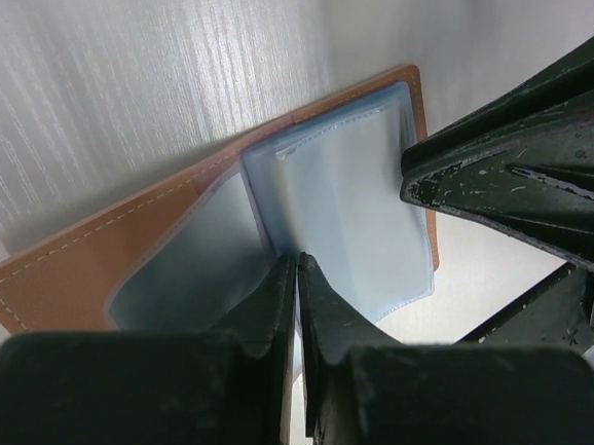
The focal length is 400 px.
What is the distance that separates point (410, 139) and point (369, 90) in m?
0.027

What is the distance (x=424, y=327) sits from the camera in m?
0.227

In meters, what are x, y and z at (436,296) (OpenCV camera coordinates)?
(0.077, 0.041, 0.223)

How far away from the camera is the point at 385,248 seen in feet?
0.551

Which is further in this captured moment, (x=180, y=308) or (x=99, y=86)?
(x=180, y=308)

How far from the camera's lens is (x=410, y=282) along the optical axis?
0.183 meters

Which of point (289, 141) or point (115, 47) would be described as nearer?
point (115, 47)

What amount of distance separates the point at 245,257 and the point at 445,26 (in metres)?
0.122

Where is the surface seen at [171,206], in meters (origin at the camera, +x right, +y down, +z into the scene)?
(-0.038, -0.005, 0.121)

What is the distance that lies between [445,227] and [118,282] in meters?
0.155

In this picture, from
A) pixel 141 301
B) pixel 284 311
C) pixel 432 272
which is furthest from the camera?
pixel 432 272

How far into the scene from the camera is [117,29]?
0.102 meters

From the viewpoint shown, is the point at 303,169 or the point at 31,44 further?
the point at 303,169

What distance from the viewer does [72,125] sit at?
10.4 centimetres

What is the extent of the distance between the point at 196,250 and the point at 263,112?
0.163 feet

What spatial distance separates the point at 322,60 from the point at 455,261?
5.47 inches

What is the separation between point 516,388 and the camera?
0.032 meters

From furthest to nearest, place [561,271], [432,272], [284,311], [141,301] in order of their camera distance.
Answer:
[561,271] → [432,272] → [141,301] → [284,311]

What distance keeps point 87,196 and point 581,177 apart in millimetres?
143

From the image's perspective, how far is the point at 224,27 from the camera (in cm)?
11.6

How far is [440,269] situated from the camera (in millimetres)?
216

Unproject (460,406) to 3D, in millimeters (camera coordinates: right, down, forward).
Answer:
(12, 14, 31)

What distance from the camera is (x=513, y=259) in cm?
25.5
